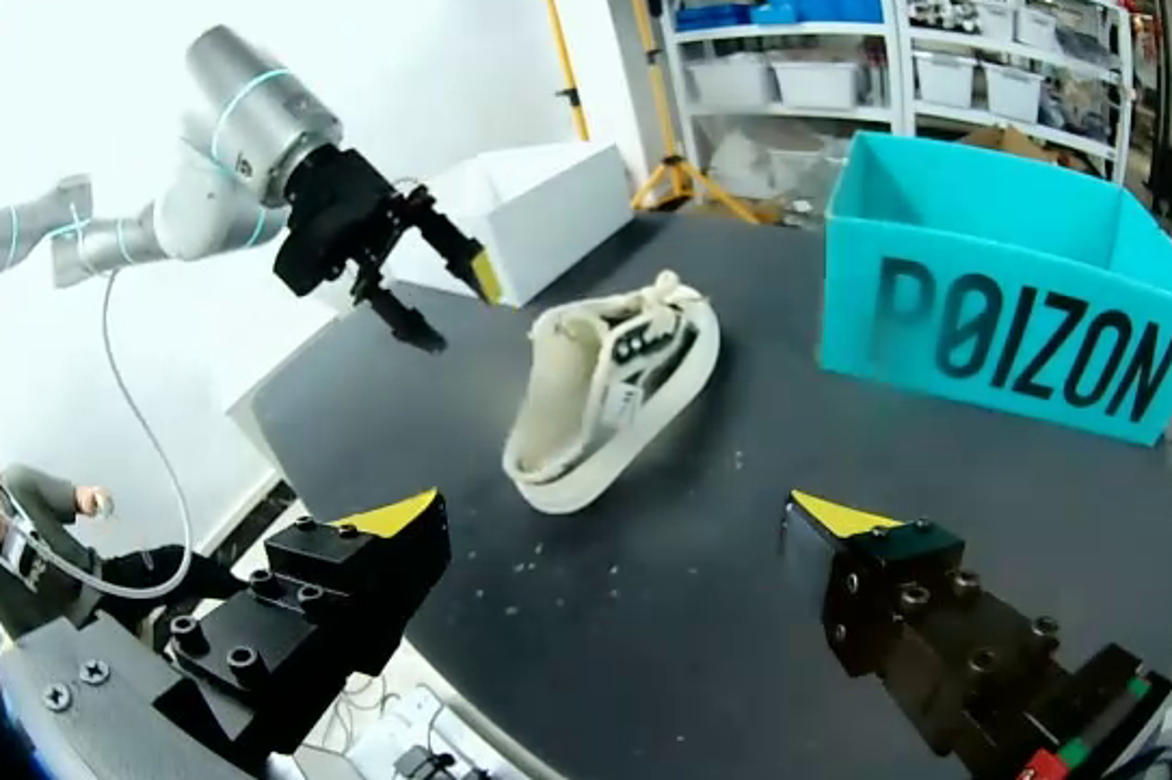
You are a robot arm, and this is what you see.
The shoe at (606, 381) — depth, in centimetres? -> 34.5 centimetres.
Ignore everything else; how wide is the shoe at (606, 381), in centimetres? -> 13.9 centimetres.
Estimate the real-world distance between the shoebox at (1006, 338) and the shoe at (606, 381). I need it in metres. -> 0.326 metres.
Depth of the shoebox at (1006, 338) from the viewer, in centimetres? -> 26.5 centimetres.
